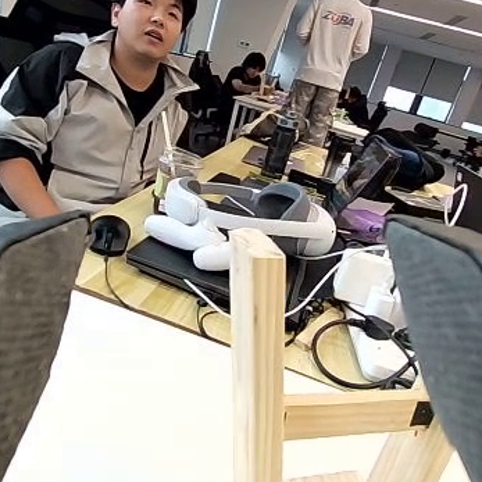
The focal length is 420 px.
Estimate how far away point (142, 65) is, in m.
1.03
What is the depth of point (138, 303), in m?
0.53
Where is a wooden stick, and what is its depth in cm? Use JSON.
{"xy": [313, 417], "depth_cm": 23.5}
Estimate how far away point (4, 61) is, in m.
1.04
